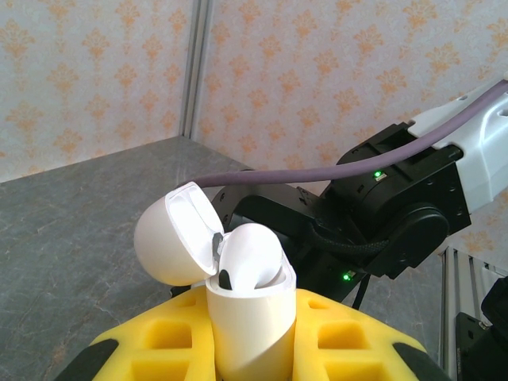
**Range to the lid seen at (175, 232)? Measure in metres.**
Approx. 0.081 metres.

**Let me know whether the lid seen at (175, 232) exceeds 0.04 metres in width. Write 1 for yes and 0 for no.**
0

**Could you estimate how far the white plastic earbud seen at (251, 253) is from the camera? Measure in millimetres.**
Approx. 75 millimetres.

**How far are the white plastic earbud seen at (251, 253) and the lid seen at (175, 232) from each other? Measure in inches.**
Approx. 0.8 inches.

